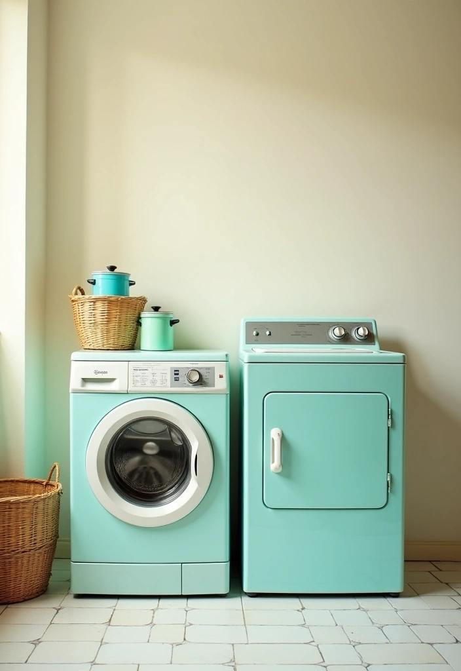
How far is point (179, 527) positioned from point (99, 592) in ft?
1.26

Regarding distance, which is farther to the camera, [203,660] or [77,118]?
[77,118]

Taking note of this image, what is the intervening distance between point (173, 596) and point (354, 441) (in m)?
0.90

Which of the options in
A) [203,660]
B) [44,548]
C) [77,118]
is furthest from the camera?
[77,118]

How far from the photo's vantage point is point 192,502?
7.23ft

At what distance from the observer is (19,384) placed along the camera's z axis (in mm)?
2447

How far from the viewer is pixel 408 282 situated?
274cm

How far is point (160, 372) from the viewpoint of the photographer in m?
2.22

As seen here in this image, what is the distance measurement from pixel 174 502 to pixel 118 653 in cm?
54

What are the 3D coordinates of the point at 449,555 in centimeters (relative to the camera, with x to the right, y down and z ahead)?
(100, 101, 272)

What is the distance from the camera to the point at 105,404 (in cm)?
222

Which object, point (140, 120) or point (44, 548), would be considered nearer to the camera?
point (44, 548)

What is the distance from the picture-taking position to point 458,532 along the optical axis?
2736 mm

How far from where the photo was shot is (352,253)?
273 cm

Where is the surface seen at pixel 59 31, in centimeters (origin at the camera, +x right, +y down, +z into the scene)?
(-76, -136, 267)

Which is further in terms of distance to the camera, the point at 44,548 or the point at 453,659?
the point at 44,548

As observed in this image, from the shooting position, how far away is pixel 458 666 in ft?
5.86

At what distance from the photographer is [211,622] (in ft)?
6.72

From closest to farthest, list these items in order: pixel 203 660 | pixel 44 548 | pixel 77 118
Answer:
1. pixel 203 660
2. pixel 44 548
3. pixel 77 118

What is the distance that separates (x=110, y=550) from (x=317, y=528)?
77cm

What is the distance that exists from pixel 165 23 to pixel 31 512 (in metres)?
2.16

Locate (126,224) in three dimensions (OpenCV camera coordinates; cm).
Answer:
(-47, -50, 270)

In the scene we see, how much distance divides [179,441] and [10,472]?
750 mm
